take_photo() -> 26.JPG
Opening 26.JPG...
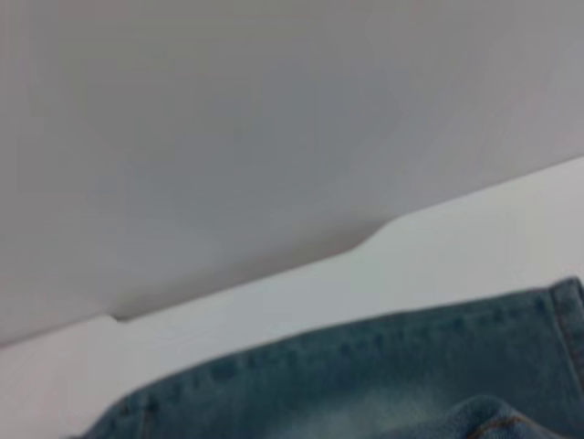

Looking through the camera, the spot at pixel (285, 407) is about 43.3 centimetres away.
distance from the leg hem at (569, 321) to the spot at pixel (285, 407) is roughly 21.5 centimetres
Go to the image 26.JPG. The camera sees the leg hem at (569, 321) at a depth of 35.2 centimetres.
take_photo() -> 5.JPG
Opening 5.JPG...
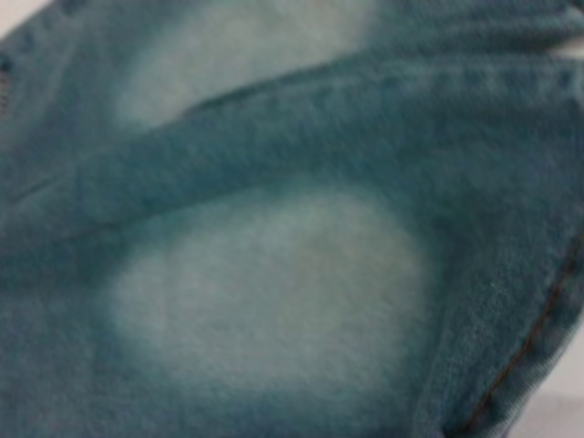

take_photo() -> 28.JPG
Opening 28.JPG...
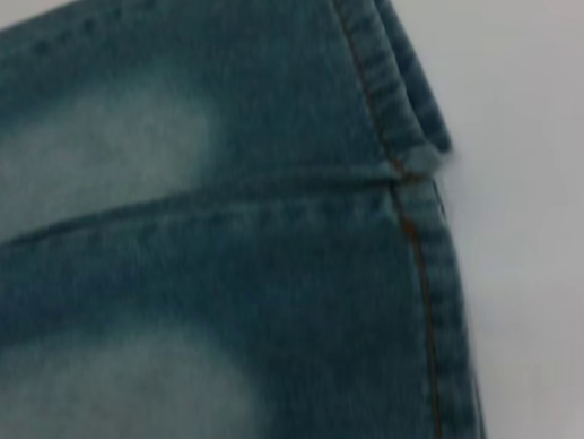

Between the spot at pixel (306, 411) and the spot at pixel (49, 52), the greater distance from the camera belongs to the spot at pixel (49, 52).
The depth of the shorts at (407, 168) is 27.1 centimetres.
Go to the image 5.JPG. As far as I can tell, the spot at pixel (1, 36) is 43.7 centimetres from the camera.
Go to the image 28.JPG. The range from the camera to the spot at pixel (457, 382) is 23.6 centimetres.
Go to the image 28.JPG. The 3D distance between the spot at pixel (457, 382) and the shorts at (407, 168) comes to 8.5 centimetres.
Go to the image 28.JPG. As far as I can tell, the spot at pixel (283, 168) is 29.0 centimetres from the camera.
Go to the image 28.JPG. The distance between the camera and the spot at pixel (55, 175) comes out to 33.9 centimetres.
